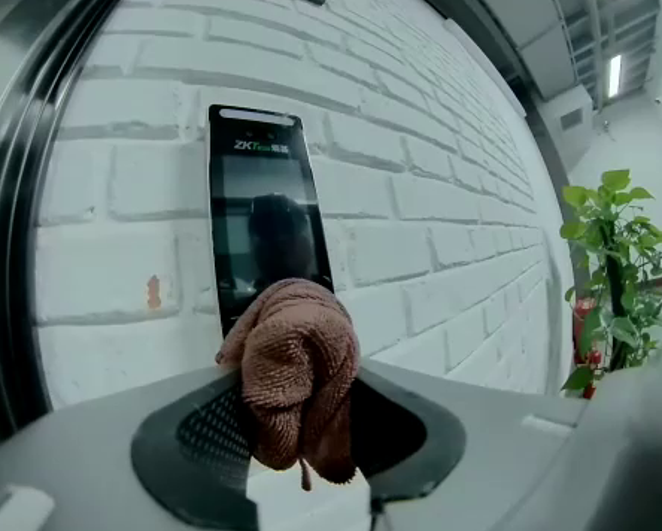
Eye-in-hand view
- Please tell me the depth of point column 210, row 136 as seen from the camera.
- 11.5cm
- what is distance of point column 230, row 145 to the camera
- 12.1cm
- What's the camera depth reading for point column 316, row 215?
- 14.6cm
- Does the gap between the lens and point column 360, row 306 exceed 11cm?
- yes
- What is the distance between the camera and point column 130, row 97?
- 10.3cm
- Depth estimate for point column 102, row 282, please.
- 9.1cm
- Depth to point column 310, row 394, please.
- 8.7cm
